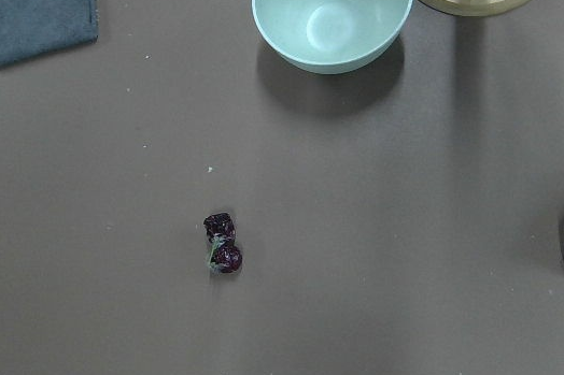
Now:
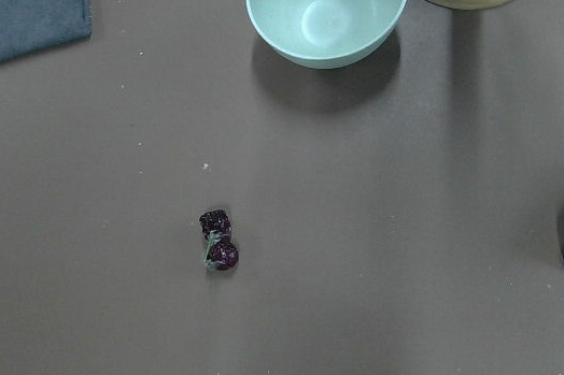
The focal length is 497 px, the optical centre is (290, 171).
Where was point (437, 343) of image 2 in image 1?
[439, 347]
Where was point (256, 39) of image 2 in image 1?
[261, 43]
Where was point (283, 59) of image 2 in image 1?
[288, 64]
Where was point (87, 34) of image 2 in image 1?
[94, 38]
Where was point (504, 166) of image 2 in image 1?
[506, 172]
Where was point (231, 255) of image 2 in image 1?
[235, 258]
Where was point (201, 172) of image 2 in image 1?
[206, 175]
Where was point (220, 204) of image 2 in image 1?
[224, 207]
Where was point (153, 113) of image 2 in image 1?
[158, 116]
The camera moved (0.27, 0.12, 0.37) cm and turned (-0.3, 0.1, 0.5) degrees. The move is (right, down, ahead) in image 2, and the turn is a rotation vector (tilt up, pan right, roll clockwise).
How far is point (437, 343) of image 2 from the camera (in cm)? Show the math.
Same point in image 1: (439, 347)
Lens distortion: small
Without the rotation = (439, 347) rotated by (0.3, -0.1, -0.5) degrees = (439, 343)
Parallax in x = 439 - 437 = 2 px, too small to triangulate
Depth by eye ≈ 37.6 cm
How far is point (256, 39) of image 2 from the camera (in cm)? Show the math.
Same point in image 1: (261, 43)
Lens distortion: small
Without the rotation = (261, 43) rotated by (0.3, -0.1, -0.5) degrees = (259, 40)
Parallax in x = 259 - 256 = 3 px, too small to triangulate
Depth by eye ≈ 47.1 cm
